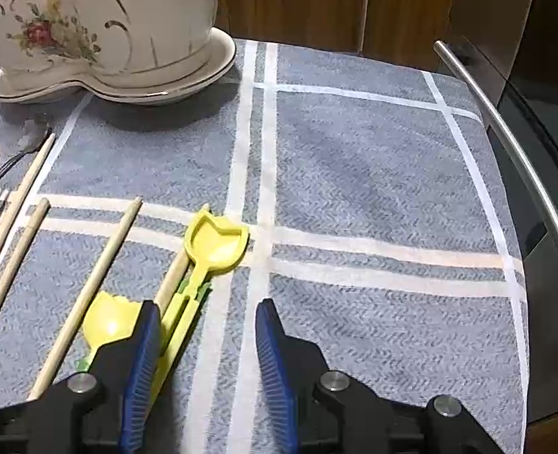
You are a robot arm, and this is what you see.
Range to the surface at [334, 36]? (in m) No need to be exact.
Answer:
1.06
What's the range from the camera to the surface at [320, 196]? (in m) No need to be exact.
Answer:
0.18
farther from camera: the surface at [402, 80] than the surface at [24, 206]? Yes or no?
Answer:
yes
